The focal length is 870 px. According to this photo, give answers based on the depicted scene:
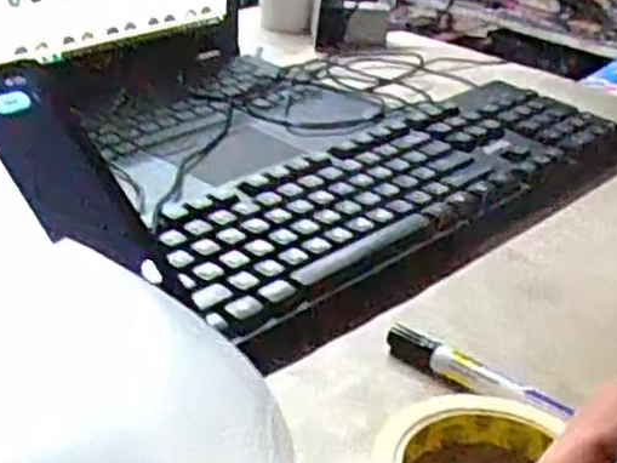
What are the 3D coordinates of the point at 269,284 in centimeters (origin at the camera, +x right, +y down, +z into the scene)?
(-2.1, 2.9, 47.2)

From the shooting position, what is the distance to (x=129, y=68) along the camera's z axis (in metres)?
0.726

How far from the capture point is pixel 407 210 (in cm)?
55.9

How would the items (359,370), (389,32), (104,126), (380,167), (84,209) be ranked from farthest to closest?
1. (389,32)
2. (104,126)
3. (380,167)
4. (359,370)
5. (84,209)

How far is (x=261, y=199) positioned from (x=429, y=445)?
0.212 meters

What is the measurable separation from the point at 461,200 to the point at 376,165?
6.7 centimetres

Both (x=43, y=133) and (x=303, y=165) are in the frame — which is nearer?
(x=43, y=133)

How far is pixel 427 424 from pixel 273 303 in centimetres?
11.2

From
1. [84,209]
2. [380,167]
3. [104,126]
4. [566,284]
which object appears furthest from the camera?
[104,126]

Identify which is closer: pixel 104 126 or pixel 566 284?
pixel 566 284

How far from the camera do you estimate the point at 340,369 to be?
45.3 centimetres

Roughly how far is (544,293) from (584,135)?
208 millimetres

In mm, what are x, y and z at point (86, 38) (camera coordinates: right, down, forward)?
(-185, -162, 724)

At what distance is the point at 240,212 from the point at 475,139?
0.707ft

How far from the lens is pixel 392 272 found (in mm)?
520

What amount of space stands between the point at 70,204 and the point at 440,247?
0.246m

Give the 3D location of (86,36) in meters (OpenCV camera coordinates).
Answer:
(-0.185, -0.163, 0.724)

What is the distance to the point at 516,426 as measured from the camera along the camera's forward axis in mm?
393

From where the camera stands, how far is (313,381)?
0.443 meters

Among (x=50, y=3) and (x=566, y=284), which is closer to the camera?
(x=566, y=284)

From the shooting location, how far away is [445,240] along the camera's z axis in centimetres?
54.7

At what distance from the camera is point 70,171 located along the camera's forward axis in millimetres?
396

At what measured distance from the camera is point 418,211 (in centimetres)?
55.5
